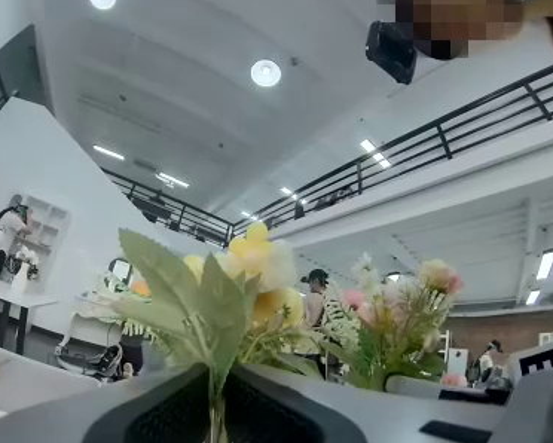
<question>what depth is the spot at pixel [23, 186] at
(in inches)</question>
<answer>77.6</answer>
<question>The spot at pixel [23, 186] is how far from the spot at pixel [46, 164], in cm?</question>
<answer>52.5</answer>
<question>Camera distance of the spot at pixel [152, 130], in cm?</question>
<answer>577.2</answer>
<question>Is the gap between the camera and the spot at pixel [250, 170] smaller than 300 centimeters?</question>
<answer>no</answer>
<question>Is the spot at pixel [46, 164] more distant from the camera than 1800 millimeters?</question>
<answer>yes</answer>
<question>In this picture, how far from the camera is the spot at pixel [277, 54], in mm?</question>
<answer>4191</answer>
